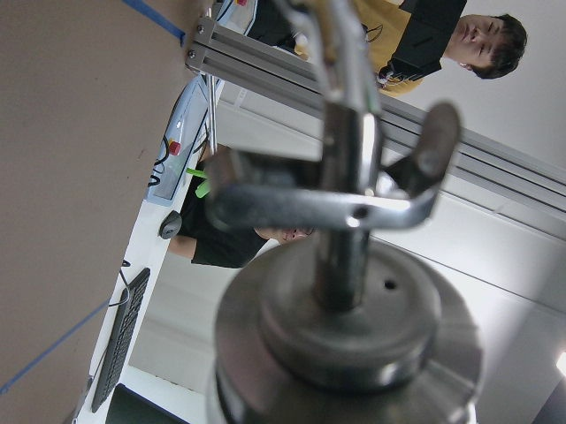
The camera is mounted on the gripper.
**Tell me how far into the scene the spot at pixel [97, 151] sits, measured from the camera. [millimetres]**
413 mm

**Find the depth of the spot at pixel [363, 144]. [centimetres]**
13.0 cm

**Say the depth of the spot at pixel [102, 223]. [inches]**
19.7 in

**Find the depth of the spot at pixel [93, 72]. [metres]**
0.348 m

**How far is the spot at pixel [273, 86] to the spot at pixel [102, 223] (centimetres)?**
27.9 cm

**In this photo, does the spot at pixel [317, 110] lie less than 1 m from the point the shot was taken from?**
yes

